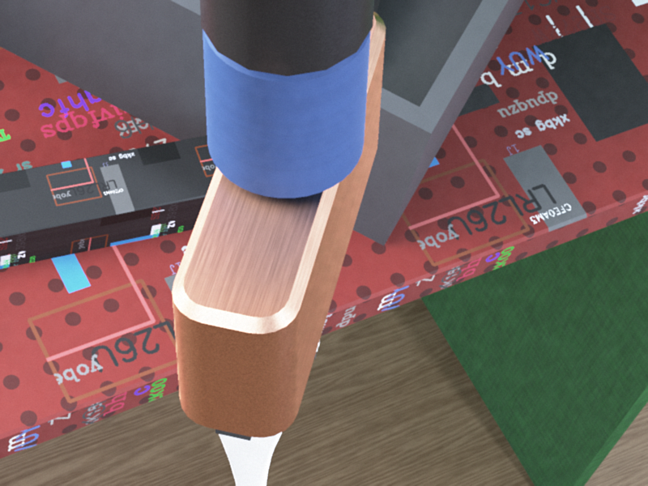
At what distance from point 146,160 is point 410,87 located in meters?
0.20

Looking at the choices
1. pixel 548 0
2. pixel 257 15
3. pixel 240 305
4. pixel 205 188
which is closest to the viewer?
pixel 257 15

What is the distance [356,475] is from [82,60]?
2.434ft

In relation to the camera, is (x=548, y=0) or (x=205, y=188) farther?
(x=548, y=0)

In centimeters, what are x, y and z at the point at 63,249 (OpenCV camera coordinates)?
(-15.2, 0.4, 104.6)

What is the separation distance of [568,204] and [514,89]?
0.305 feet

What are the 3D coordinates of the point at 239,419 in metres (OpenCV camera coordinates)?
(-0.025, 0.052, 0.528)

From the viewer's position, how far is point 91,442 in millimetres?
1696

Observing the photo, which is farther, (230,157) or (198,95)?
(198,95)

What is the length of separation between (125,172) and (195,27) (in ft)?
0.31

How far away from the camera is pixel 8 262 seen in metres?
1.04

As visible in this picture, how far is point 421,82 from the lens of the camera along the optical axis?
46.11 inches

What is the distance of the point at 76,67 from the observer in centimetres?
110.5

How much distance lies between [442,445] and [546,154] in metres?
0.66

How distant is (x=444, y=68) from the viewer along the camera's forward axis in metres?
1.03

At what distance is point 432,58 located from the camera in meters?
1.18

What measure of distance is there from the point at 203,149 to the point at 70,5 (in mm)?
116

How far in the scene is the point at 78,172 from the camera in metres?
1.04

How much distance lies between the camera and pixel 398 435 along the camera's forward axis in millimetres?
1764

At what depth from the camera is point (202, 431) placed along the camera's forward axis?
67.91 inches

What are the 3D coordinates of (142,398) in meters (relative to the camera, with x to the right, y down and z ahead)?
(-0.105, 0.090, 1.035)

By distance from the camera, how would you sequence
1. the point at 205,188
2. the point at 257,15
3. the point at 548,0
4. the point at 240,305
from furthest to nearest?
the point at 548,0
the point at 205,188
the point at 240,305
the point at 257,15
